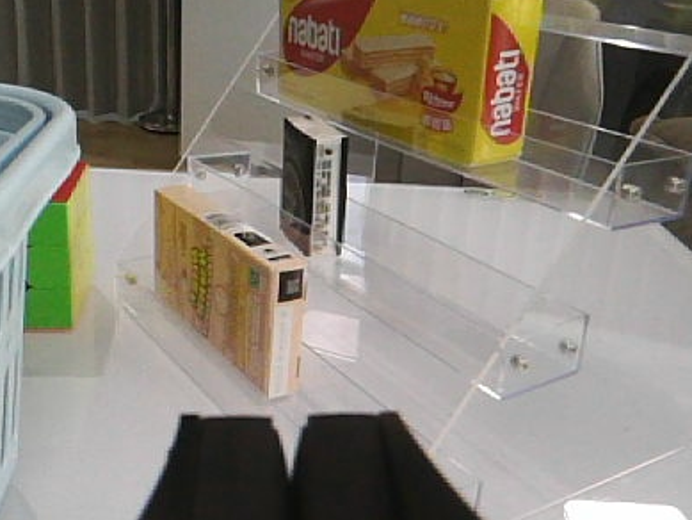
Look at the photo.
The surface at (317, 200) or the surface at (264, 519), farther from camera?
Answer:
The surface at (317, 200)
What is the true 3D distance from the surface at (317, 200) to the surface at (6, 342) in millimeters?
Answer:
208 mm
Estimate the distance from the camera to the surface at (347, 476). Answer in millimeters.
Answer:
100 mm
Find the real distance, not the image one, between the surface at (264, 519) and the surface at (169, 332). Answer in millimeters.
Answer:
494 mm
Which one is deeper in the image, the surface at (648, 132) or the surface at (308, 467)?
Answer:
The surface at (648, 132)
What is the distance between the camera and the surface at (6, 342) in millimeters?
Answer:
353 mm
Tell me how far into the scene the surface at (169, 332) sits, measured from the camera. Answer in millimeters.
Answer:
571 mm
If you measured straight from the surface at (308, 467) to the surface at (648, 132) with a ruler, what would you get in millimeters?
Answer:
330 mm
